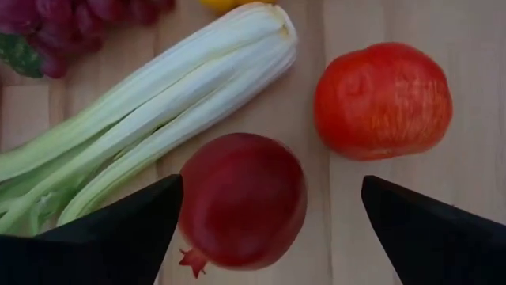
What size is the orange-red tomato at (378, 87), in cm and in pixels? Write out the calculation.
Real size ≈ 6.4 cm
Edges: (371, 46), (391, 157)
Size in the image = √((391 - 371)² + (157 - 46)²) = 113 px
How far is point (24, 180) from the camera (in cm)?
18.9
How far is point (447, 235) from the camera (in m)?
0.067
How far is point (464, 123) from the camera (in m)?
0.197
